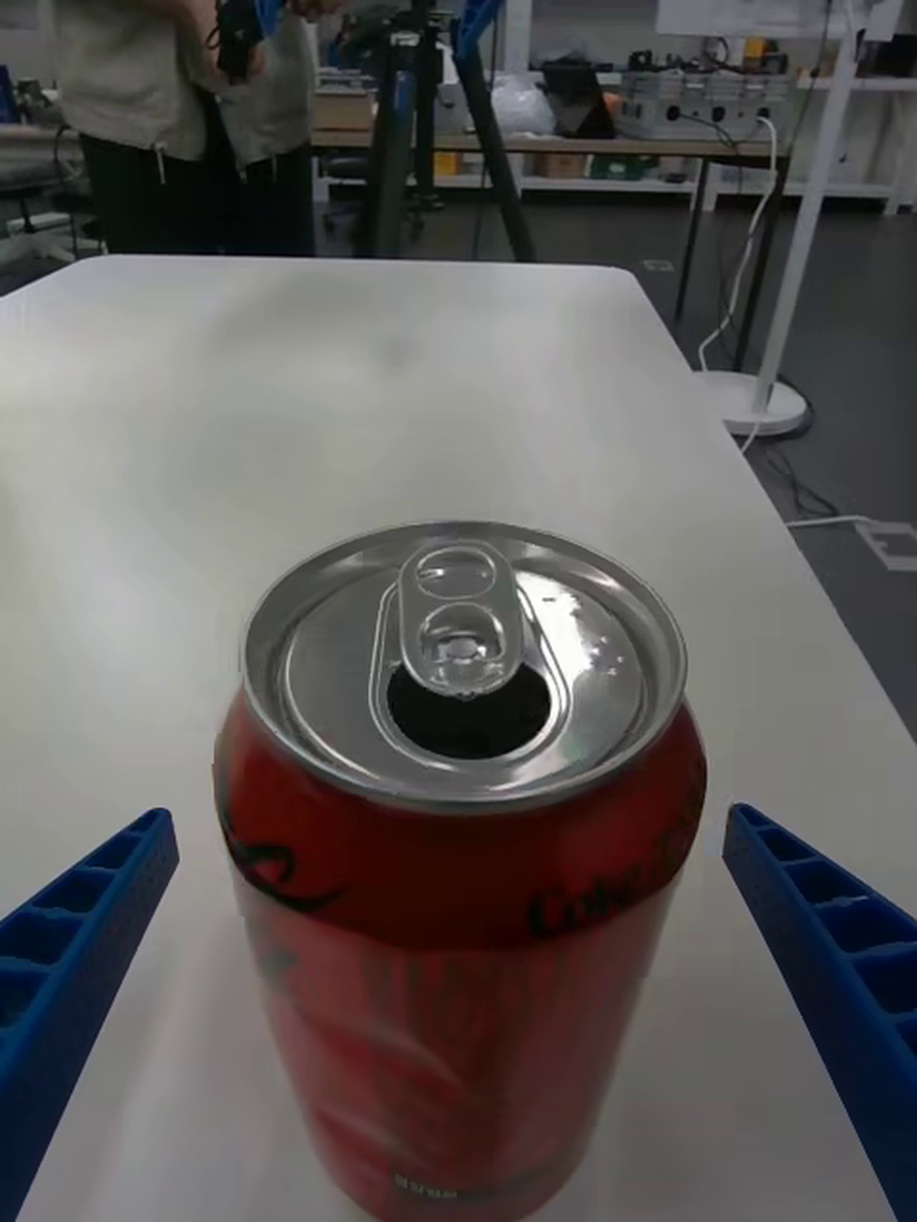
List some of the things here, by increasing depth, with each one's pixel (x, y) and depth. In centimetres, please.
1. red soda can: [459, 770]; 8.1 cm
2. black tripod: [404, 136]; 121.0 cm
3. white plastic bag: [520, 105]; 215.7 cm
4. gray electronic equipment: [663, 104]; 219.0 cm
5. white pole stand: [747, 405]; 227.2 cm

